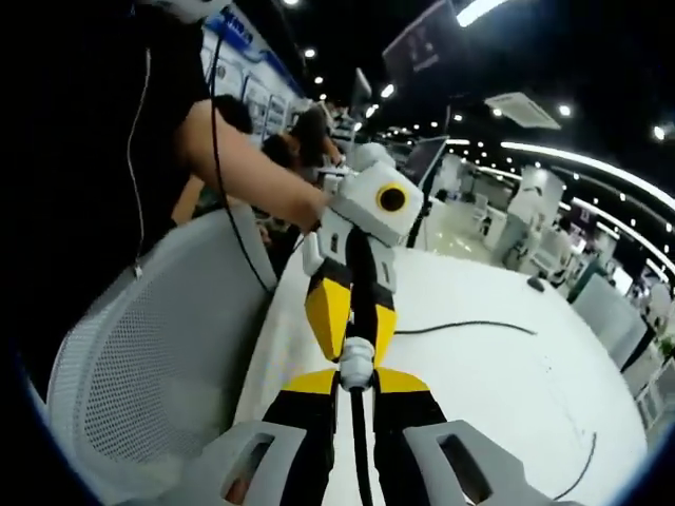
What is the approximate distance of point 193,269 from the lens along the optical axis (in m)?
0.220

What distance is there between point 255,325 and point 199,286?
126mm

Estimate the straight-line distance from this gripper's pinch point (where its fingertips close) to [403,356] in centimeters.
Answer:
23.4

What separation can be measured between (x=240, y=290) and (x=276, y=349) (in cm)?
10.1

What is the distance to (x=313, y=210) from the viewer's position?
289mm

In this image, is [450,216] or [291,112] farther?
[450,216]

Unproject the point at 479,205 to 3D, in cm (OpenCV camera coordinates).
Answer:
(307.6, -129.8, 439.4)

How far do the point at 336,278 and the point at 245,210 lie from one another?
0.884ft

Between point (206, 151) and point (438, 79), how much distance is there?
4.121m

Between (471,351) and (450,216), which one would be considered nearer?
(471,351)

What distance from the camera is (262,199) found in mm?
282

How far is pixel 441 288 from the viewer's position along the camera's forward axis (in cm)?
54.9

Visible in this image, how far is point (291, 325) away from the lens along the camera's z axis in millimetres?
338

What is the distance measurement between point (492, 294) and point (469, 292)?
105 mm

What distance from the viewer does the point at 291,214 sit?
29.3cm

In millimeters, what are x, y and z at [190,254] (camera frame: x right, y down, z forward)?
(-185, -8, 219)

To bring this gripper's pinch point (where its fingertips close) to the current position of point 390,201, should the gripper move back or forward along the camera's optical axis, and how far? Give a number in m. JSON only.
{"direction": "forward", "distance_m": 0.071}

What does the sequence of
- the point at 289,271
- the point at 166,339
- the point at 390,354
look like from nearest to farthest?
the point at 166,339 → the point at 390,354 → the point at 289,271

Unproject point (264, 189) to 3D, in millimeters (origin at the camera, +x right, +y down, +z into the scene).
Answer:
(-110, -96, 274)

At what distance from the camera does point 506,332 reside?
0.419 m

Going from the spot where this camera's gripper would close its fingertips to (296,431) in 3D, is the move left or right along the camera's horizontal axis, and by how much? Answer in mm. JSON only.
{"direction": "left", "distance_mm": 19}

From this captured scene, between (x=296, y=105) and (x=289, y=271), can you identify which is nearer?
(x=289, y=271)

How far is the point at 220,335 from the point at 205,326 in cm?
2.9

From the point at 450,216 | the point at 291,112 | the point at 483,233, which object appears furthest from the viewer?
the point at 450,216

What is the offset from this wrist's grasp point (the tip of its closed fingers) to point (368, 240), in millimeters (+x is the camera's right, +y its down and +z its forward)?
(18, -81, 90)

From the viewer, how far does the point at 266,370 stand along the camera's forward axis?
0.252m

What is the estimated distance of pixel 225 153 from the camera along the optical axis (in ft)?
0.809
